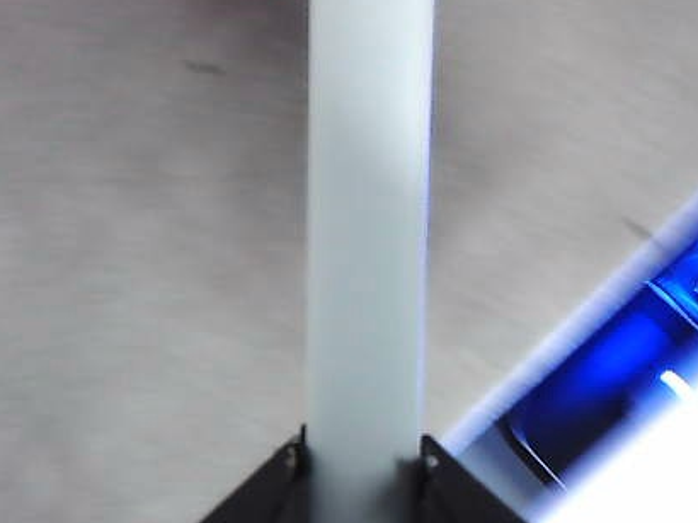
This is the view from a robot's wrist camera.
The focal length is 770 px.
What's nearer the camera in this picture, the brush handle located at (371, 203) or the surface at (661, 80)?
brush handle located at (371, 203)
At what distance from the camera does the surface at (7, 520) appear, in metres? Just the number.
0.288
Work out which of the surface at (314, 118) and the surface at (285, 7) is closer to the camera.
surface at (314, 118)
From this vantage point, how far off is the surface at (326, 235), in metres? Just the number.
0.111
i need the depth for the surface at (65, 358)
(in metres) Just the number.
0.283
